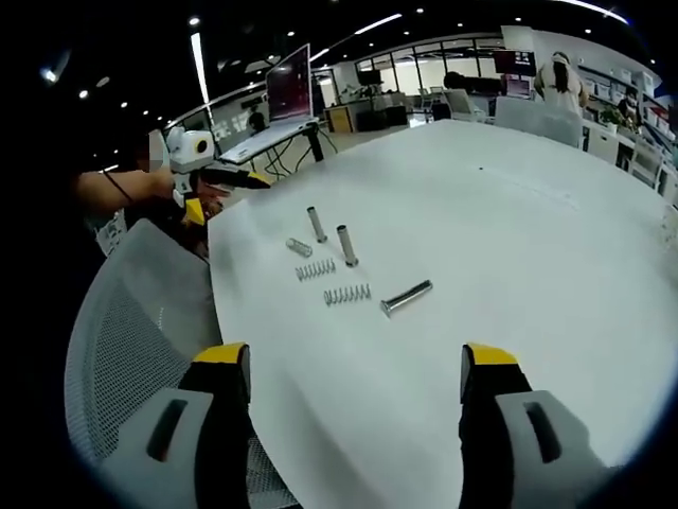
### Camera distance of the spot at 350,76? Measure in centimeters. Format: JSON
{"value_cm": 473.5}

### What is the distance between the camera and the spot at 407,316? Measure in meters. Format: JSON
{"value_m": 0.214}

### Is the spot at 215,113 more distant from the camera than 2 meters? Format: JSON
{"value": true}

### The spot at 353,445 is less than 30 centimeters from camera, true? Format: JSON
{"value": true}

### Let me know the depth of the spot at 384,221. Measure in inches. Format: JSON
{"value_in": 14.0}

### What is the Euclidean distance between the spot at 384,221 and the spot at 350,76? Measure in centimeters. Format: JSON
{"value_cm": 643.1}

